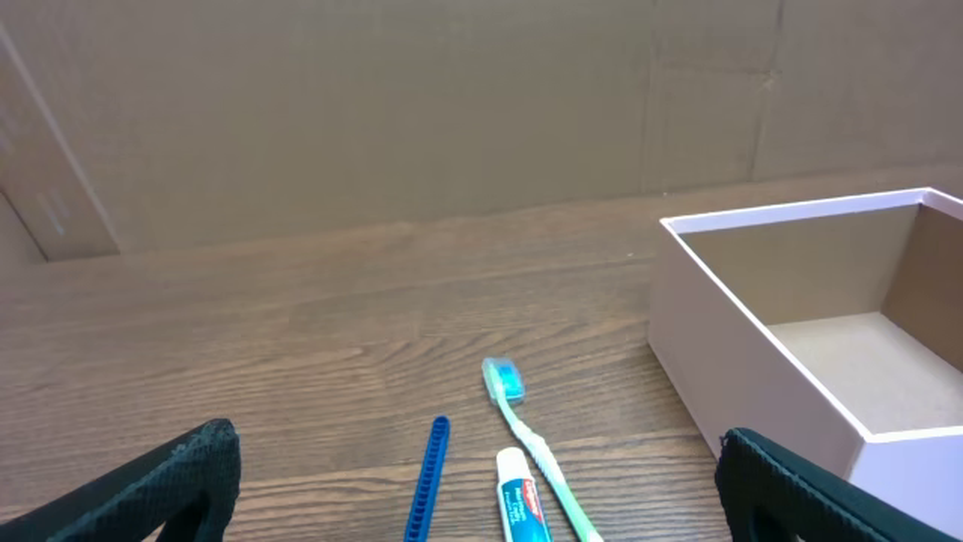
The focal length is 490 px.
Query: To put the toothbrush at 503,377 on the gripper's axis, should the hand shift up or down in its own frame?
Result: To aim directly at the toothbrush at 503,377, the end effector must shift, in its own frame, down.
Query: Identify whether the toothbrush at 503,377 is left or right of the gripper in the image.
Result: To line up with the toothbrush at 503,377, the gripper must shift right.
